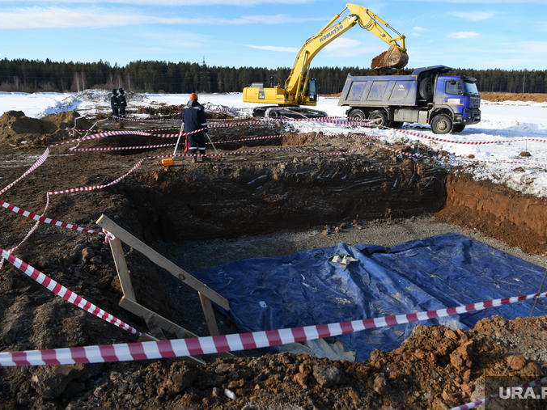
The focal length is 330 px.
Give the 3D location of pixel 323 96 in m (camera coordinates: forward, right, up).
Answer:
(54.29, 8.26, 18.06)

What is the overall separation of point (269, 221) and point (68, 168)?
5.49 m

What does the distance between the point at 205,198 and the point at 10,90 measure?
6326cm

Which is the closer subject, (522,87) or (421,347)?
(421,347)

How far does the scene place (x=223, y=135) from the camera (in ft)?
45.7

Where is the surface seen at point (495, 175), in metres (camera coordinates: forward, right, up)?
(8.66, 5.88, 0.79)

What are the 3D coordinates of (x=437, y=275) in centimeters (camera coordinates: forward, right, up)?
(626, 314, -135)

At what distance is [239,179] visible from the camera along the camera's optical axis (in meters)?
8.09

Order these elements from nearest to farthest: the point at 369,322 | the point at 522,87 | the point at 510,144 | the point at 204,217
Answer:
the point at 369,322
the point at 204,217
the point at 510,144
the point at 522,87

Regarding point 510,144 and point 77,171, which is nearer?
point 77,171

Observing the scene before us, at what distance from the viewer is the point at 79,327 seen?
119 inches

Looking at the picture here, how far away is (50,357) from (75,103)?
1375 inches

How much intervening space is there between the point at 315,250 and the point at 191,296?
2814mm

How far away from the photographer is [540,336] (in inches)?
131

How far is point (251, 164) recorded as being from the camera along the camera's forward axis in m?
8.47

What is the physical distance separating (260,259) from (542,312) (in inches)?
191

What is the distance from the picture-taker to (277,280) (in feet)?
20.1

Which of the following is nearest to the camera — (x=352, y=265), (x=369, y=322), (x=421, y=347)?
(x=369, y=322)

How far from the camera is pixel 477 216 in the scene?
8.57 m

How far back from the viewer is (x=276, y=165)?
8.48 meters

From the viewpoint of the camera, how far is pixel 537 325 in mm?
3527

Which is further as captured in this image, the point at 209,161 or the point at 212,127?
the point at 212,127

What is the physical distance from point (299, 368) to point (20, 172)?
29.5 ft
